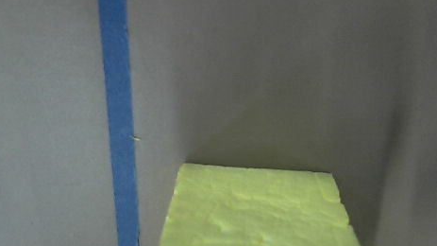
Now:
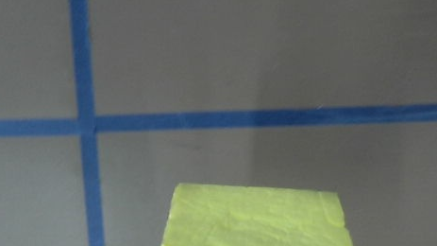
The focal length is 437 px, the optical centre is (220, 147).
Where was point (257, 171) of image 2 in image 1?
[389, 24]
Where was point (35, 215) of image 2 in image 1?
[24, 84]
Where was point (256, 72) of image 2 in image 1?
out of view
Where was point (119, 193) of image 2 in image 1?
[159, 53]
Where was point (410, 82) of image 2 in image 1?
out of view
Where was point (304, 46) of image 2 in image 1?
out of view
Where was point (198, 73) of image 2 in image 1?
out of view
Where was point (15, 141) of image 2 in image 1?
out of view
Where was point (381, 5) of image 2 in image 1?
out of view
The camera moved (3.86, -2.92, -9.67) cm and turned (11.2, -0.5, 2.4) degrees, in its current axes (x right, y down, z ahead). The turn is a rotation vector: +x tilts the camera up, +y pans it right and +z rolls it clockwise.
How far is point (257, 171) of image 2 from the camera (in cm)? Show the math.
In image 1: (389, 24)
Lens distortion: small
With the camera's turn undone = (389, 24) rotated by (-11.2, 0.5, -2.4) degrees = (384, 105)
Shift in x = 384 − 257 = 127 px
Pixels from centre = 384 − 220 = 164 px
Depth = (focal length × move right − pixels from centre × move ahead) / shift = (437 × 3.86 − 164 × (-9.67)) / 127 = (1686.82 − (-1585.88)) / 127 = 3272.7 / 127 = 25.8 cm
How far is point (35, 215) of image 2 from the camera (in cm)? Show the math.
In image 1: (24, 84)
Lens distortion: small
With the camera's turn undone = (24, 84) rotated by (-11.2, 0.5, -2.4) degrees = (29, 178)
Shift in y = 178 − 215 = -37 px
Pixels from centre = 178 − 147 = 31 px
Depth = (focal length × move down − pixels from centre × move ahead) / shift = (437 × (-2.92) − 31 × (-9.67)) / (-37) = (-1276.04 − (-299.77)) / (-37) = -976.27 / (-37) = 26.4 cm
